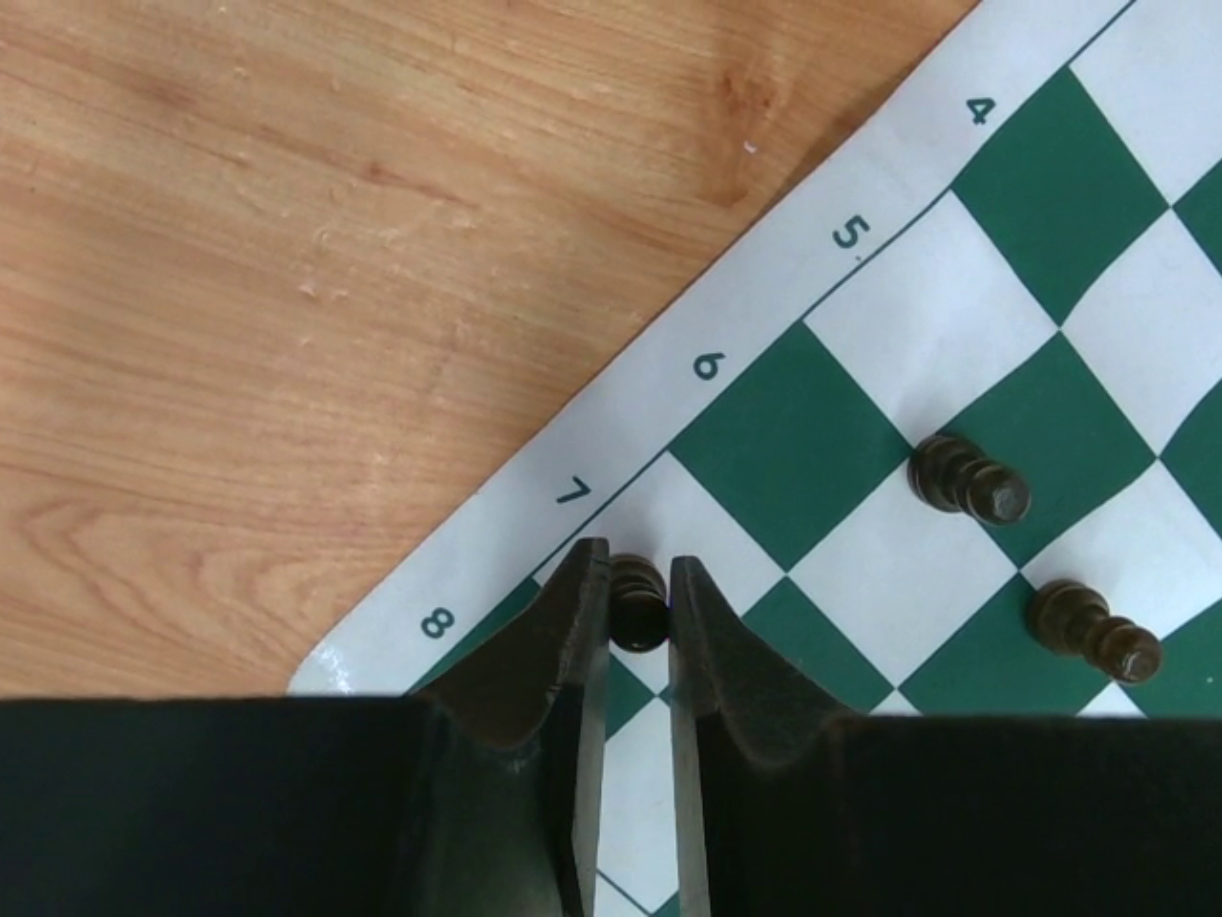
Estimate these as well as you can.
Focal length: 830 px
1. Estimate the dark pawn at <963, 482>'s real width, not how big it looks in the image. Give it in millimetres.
12 millimetres
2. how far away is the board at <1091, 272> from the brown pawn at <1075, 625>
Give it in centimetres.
7.3 centimetres
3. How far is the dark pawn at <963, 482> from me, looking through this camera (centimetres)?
15.5 centimetres
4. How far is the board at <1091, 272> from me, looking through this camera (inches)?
6.6 inches
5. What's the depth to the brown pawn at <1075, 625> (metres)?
0.168 metres
